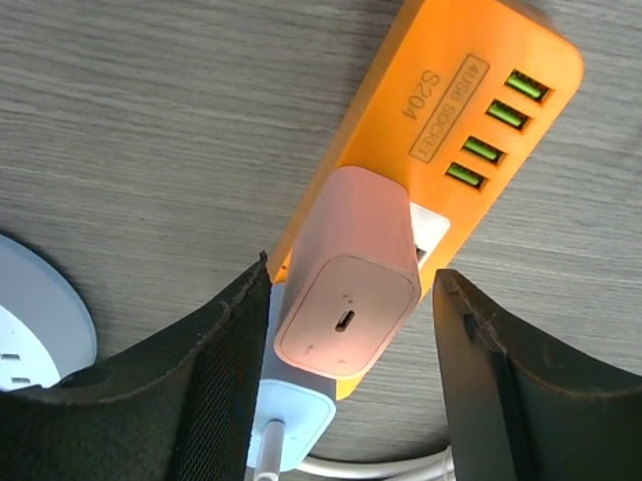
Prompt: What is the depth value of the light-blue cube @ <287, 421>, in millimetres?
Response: 161

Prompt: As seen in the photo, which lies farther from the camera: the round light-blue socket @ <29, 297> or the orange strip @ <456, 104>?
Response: round light-blue socket

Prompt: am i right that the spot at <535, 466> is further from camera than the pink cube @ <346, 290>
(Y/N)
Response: N

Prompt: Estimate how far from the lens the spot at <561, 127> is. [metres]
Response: 0.176

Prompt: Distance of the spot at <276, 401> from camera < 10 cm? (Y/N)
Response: N

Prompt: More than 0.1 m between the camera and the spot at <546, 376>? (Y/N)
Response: N

